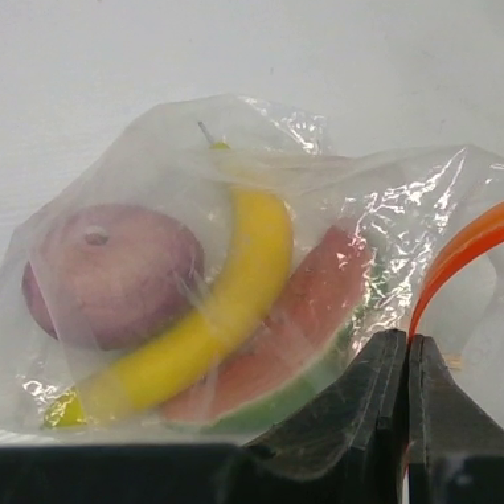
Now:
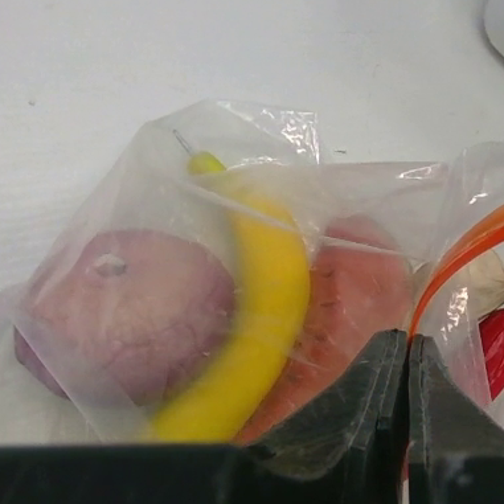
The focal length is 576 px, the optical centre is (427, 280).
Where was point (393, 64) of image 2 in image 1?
[458, 119]
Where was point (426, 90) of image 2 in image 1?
[490, 142]
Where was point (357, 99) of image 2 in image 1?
[423, 159]
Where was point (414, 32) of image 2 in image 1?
[481, 84]
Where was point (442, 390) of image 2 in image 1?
on the gripper
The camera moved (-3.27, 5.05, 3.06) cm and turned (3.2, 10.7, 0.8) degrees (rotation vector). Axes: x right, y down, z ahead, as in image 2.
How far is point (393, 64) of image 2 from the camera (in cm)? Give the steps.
In image 1: (458, 119)
Lens distortion: small
Corrected for the turn = (458, 119) rotated by (-3.2, -10.7, -0.8) degrees = (348, 153)
Parallax in y = 153 − 64 = 89 px
Pixels from centre = 153 − 280 = -127 px
Depth = (focal length × move down − pixels from centre × move ahead) ÷ parallax = (576 × 5.05 − (-127) × 3.06) ÷ 89 = (2908.8 − (-388.62)) ÷ 89 = 3297.42 ÷ 89 = 37.0 cm
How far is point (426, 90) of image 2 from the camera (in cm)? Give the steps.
In image 1: (490, 142)
Lens distortion: small
Corrected for the turn = (490, 142) rotated by (-3.2, -10.7, -0.8) degrees = (380, 176)
Parallax in y = 176 − 90 = 86 px
Pixels from centre = 176 − 280 = -104 px
Depth = (focal length × move down − pixels from centre × move ahead) ÷ parallax = (576 × 5.05 − (-104) × 3.06) ÷ 86 = (2908.8 − (-318.24)) ÷ 86 = 3227.04 ÷ 86 = 37.5 cm
